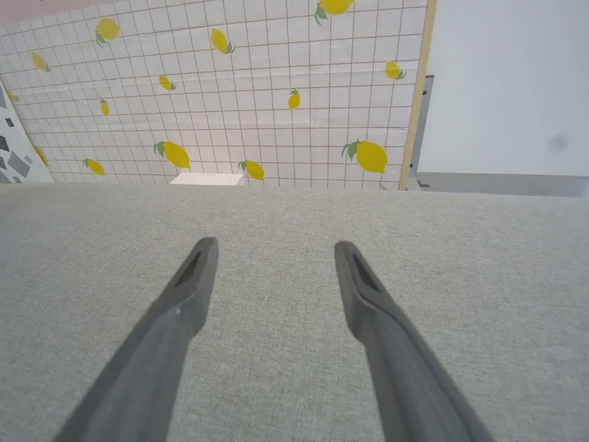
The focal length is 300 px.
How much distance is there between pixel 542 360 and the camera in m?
0.174

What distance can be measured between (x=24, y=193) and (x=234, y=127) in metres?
0.563

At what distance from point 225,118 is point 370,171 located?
0.440 meters

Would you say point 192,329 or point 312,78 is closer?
point 192,329

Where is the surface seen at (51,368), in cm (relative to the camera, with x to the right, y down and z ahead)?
(-14.8, 9.1, 16.8)

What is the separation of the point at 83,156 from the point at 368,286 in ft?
4.043

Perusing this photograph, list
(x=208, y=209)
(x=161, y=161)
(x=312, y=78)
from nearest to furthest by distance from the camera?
(x=208, y=209)
(x=312, y=78)
(x=161, y=161)

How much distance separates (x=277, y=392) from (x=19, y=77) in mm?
1264

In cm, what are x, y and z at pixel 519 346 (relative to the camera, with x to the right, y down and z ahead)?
(12.7, 7.1, 18.1)

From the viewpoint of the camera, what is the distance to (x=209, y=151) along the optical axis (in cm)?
92.5

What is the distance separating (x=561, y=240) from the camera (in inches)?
10.61

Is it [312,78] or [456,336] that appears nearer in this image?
[456,336]

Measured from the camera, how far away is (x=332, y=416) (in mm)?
150

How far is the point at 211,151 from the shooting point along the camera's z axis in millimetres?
922

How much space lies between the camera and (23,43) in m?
0.806

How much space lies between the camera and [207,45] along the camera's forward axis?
29.64 inches

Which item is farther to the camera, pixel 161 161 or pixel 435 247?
pixel 161 161

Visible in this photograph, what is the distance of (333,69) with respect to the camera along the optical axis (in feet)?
2.441

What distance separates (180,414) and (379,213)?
0.239 meters

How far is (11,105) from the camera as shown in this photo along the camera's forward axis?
926mm

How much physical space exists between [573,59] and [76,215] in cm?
116.1

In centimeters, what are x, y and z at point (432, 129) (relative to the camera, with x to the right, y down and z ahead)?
(41.9, -27.9, 96.7)

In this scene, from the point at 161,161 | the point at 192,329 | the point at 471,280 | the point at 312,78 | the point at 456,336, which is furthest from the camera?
the point at 161,161
